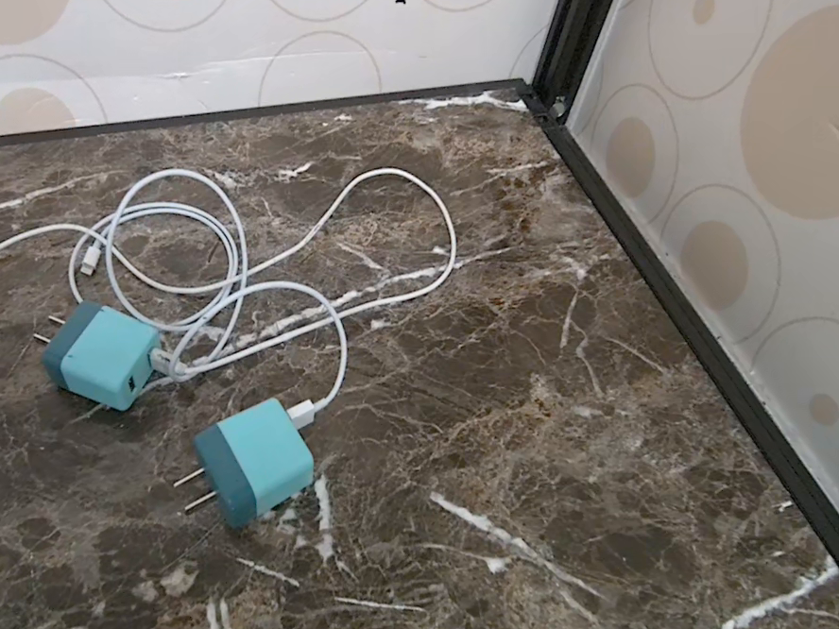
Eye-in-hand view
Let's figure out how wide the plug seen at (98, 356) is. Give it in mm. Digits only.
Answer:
50
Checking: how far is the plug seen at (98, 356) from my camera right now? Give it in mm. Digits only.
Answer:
318
